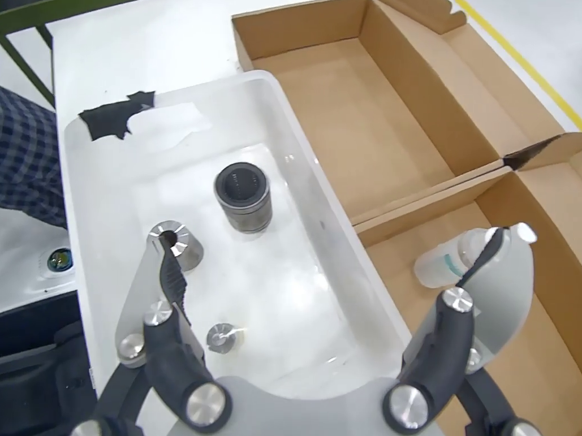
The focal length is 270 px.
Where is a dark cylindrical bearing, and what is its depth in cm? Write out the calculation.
Pixel: (241, 184)
Edge pixels: (223, 209), (269, 186)
Size in pixels = sqrt((269 - 223)^2 + (209 - 186)^2) = 51 px
Physical size ≈ 4.6 cm
Depth = focal length * physical size / size in pixels = 270 * 4.6 / 51 = 24.4 cm
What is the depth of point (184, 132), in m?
0.287
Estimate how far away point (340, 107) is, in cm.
38.0
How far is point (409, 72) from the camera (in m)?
0.368
